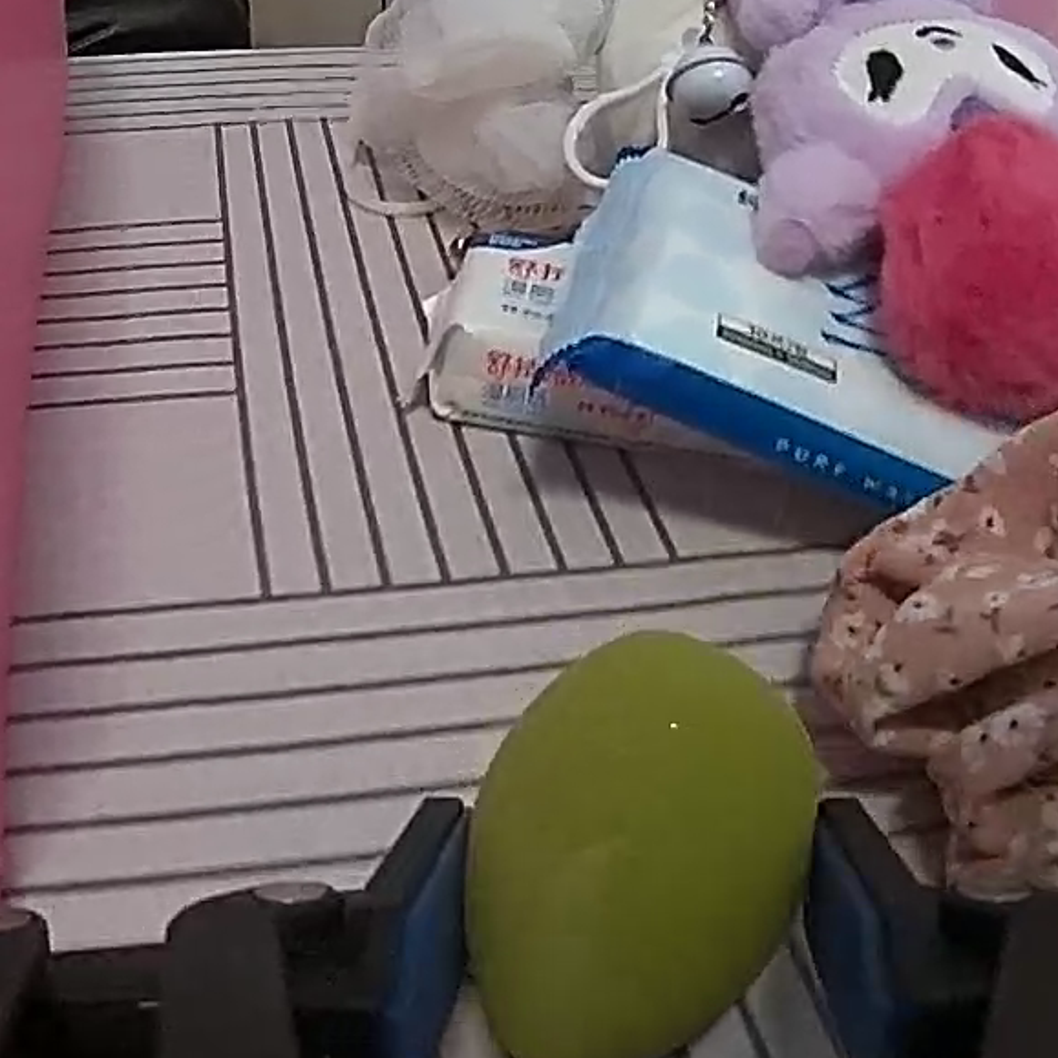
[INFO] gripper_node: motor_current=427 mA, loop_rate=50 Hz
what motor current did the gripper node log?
427 mA
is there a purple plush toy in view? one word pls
Yes
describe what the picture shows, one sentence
A gripper is around a green egg-shaped object over a pale lined surface, with soft packages, a purple plush toy, a fluffy red ball, a mesh pouf and a floral cloth nearby.
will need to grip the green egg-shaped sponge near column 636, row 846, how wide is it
I'd put it at 0.039 metres.
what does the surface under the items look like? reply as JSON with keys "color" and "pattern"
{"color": "pale pinkish white", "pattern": "dark parallel lines"}
